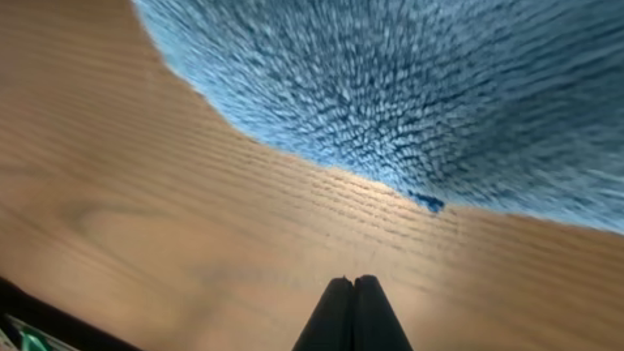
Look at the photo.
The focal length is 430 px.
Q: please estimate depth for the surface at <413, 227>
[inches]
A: About 6.2 inches.
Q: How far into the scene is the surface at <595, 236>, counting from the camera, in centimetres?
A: Maybe 12.6 centimetres.
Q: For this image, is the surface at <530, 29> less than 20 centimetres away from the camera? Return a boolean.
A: True
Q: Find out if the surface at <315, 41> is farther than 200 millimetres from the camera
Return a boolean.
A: False
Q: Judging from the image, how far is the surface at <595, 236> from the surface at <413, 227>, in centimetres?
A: My estimate is 6.0 centimetres.
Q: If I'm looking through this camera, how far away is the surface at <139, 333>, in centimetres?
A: I'd estimate 36.3 centimetres.
